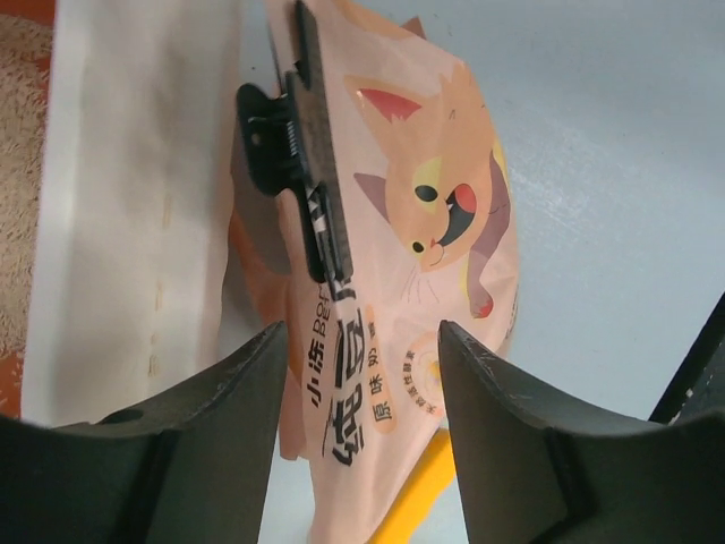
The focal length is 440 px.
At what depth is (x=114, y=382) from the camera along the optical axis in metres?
0.18

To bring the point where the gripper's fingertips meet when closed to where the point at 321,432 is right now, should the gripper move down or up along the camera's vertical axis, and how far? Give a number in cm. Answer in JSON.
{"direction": "down", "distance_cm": 4.6}

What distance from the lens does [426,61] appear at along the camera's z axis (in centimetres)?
19.2

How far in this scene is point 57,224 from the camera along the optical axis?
14.9 centimetres

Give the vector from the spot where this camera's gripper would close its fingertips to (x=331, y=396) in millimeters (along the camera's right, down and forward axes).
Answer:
(-12, 31, 28)

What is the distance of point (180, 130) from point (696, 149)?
1.186 feet

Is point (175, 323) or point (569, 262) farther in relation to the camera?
point (569, 262)

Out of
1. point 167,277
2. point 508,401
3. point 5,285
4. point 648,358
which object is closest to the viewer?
point 508,401

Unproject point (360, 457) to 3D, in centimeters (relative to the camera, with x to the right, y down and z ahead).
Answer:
(-0.2, 7.4, 18.1)

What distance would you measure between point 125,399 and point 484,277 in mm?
176

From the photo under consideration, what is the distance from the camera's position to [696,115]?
1.087ft

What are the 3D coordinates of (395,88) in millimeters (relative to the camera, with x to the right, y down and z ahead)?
(13, -79, 187)

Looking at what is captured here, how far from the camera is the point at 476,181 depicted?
0.22 meters

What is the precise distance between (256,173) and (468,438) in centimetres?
10.2

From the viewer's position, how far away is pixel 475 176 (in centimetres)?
21.7

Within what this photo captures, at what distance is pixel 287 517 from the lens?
328mm

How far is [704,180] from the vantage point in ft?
1.10

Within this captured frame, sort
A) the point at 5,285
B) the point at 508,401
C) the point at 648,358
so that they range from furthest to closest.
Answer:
1. the point at 648,358
2. the point at 5,285
3. the point at 508,401

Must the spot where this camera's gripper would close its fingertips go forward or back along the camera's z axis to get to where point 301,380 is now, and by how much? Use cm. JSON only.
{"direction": "forward", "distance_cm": 3.8}

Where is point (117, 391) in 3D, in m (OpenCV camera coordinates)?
(-0.106, 0.049, 0.187)

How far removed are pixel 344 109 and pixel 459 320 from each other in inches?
4.27

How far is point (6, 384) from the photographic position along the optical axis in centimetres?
30.4

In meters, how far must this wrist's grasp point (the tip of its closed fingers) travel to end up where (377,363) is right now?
0.05

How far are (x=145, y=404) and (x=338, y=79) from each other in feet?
0.46

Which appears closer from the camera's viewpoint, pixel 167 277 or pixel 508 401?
pixel 508 401

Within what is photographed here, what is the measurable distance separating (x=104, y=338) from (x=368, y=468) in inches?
4.67

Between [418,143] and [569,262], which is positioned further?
[569,262]
